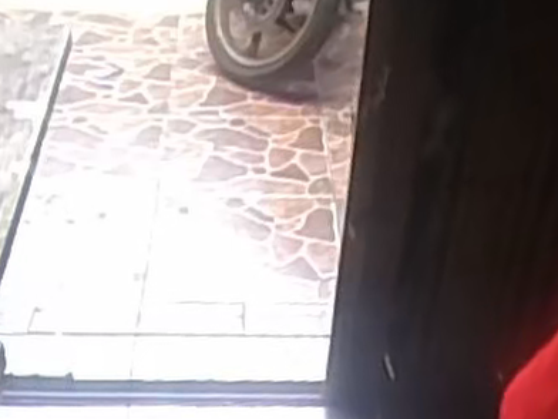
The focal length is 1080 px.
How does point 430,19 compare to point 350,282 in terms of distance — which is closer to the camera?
point 430,19

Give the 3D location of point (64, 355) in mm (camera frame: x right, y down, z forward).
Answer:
(-387, 264, 1957)

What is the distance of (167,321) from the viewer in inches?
80.97

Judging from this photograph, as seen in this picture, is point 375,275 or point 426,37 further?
point 375,275

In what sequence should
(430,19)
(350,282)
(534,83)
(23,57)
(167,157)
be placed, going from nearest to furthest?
(23,57)
(430,19)
(534,83)
(350,282)
(167,157)

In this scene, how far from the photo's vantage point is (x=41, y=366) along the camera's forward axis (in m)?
1.940

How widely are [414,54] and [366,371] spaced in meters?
0.631

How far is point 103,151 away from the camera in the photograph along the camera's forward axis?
2676 mm

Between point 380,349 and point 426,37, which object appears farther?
point 380,349

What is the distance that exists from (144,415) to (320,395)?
12.25 inches

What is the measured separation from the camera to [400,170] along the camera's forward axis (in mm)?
1604

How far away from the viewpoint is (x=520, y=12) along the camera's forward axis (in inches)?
56.93

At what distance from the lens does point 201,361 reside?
77.73 inches

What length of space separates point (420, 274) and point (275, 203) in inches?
29.88

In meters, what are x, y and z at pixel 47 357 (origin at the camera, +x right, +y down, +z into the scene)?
(-0.416, 0.265, 1.948)

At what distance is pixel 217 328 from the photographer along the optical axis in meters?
2.052

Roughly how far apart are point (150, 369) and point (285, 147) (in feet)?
3.050

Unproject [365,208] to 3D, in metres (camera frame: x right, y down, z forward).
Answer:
(0.129, -0.001, 1.628)

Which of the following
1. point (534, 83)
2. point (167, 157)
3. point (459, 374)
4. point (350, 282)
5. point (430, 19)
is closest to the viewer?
point (430, 19)

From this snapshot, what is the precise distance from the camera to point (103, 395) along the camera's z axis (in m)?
1.869

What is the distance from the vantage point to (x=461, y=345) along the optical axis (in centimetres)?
188.8

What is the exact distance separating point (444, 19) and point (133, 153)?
1.364 m

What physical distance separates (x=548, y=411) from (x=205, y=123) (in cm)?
251.6
